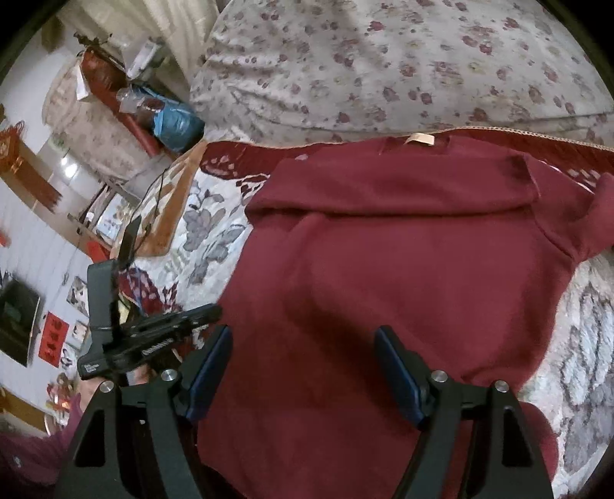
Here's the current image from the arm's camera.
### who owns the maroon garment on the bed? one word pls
Unknown

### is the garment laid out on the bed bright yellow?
no, it's maroon

### How far from the patterned blanket at [215, 234] is the spot at [129, 364] (mm)? A rough figure will do.
approx. 332 mm

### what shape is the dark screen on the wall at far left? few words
roughly rectangular

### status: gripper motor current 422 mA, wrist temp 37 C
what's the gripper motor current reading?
The gripper motor current is 422 mA.

